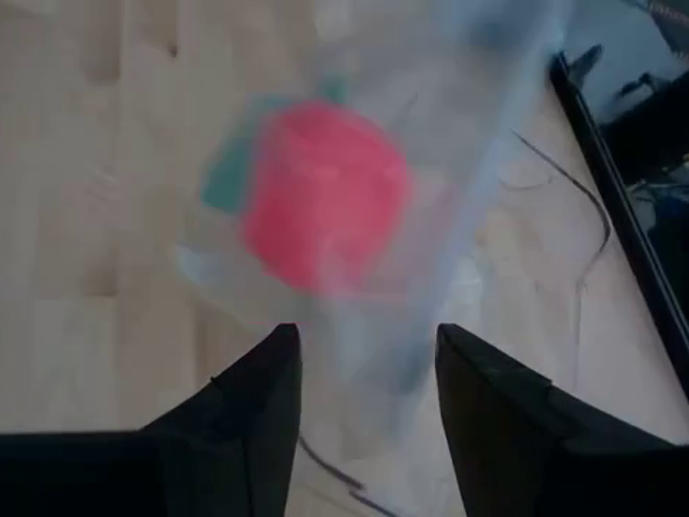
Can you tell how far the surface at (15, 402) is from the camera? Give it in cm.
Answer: about 22.0 cm
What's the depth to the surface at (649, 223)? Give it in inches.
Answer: about 80.2 in
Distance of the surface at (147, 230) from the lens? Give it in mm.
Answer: about 288 mm
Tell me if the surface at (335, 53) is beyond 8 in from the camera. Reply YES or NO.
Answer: YES
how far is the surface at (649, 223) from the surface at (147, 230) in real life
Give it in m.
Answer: about 2.253 m
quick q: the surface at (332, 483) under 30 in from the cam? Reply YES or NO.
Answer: YES
